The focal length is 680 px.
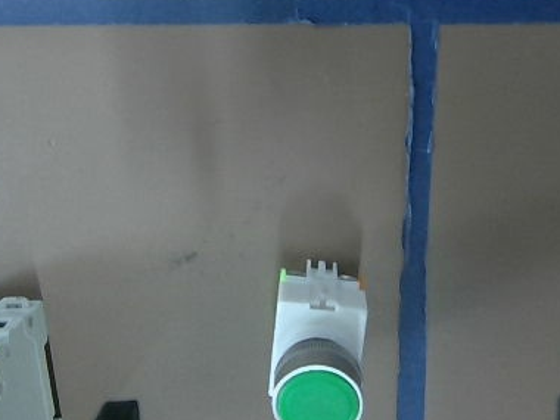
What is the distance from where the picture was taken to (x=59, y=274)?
264 millimetres

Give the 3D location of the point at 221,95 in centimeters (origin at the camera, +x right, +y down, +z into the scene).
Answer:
(-2.0, -4.0, 23.7)

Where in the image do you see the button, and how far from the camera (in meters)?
[316,363], 0.204 meters

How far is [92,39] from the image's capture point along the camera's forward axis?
0.232m

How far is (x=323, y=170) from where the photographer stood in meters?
0.244

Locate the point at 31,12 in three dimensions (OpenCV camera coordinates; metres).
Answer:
(-0.085, -0.067, 0.230)

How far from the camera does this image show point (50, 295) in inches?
10.51

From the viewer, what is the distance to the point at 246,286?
0.261 metres

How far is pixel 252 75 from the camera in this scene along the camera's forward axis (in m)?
0.234

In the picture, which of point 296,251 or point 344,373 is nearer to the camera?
point 344,373

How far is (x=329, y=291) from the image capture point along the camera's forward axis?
235 millimetres

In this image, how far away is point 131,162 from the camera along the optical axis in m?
0.247

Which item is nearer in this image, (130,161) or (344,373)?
(344,373)

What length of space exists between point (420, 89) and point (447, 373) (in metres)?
0.113

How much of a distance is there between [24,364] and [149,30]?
12.8 centimetres

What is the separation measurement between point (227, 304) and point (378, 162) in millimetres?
79
